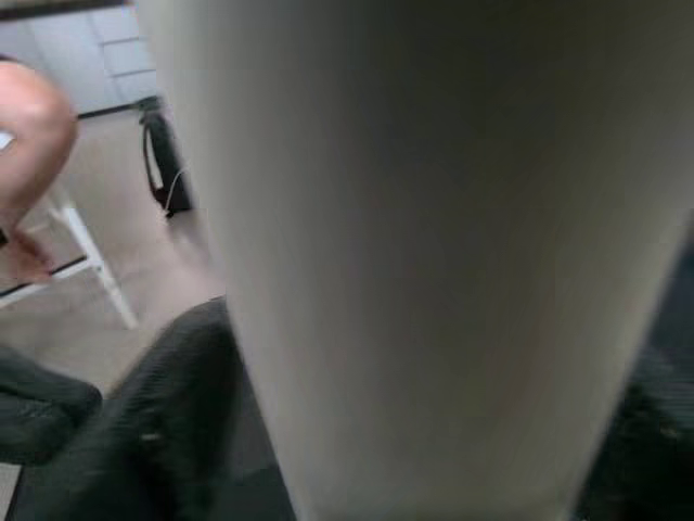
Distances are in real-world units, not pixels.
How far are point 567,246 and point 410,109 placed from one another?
2.5 cm

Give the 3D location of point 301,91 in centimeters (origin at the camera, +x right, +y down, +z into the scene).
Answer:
(-0.6, -2.0, 5.5)

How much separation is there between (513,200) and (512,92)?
1.2 cm

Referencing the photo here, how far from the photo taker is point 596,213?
0.052m

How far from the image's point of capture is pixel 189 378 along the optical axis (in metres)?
0.067

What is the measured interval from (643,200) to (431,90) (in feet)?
0.097

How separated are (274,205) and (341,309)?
0.016m

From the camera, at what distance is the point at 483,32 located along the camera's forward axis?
0.146 ft

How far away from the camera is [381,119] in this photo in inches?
2.07

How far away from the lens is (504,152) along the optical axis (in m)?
0.048

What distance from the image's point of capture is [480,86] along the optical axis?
0.047 m

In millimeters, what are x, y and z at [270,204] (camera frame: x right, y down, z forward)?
(-9, -6, 55)

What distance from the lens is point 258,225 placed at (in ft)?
0.185

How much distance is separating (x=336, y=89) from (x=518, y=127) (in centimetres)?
2.2

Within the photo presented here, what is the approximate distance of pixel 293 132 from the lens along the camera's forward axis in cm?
5.4

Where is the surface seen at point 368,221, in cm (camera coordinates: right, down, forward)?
(0.3, -0.4, 5.3)

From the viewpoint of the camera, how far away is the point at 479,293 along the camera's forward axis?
56 millimetres
